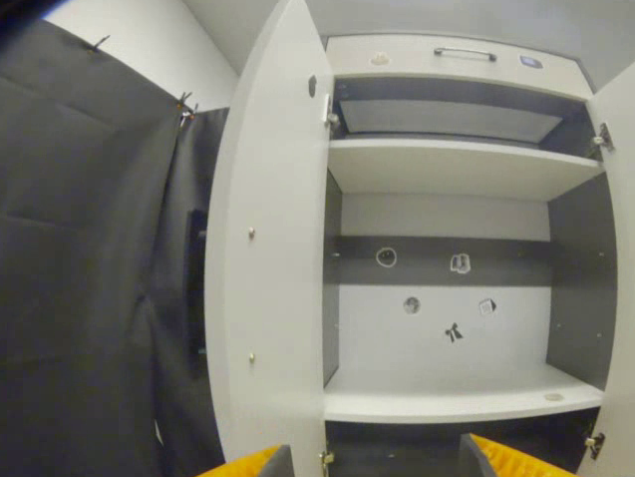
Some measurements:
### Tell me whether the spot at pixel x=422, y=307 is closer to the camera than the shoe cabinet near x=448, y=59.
No.

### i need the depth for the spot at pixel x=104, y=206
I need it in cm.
91.6 cm.

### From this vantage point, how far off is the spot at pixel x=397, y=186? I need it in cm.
70.5 cm.

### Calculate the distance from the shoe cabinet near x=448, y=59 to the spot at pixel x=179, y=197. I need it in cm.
82.3 cm.

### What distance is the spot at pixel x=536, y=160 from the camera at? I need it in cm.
46.2 cm.

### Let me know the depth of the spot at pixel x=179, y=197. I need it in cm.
91.8 cm.

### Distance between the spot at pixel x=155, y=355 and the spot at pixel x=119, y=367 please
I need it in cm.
13.8 cm.

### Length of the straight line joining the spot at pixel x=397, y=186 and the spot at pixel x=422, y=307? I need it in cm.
32.5 cm.

